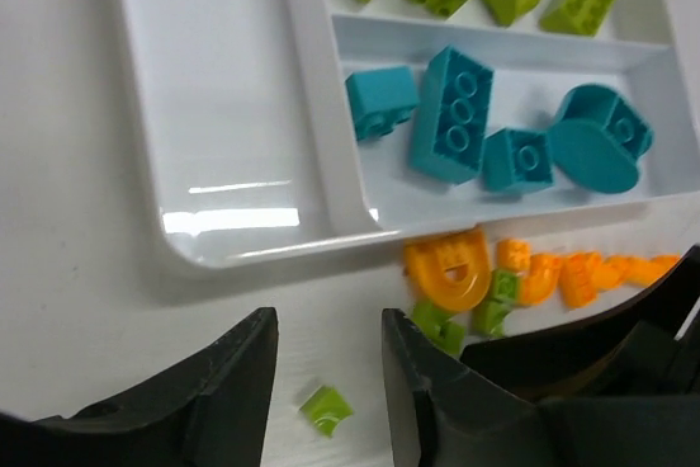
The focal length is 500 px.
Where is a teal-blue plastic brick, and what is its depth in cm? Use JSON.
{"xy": [455, 89], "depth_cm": 25.6}
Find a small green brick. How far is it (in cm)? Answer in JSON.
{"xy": [447, 334], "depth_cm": 25.5}
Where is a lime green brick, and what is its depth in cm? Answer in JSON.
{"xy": [582, 4], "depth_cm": 31.2}
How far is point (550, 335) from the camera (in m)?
0.225
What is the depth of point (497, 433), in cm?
4.2
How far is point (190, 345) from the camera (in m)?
0.208
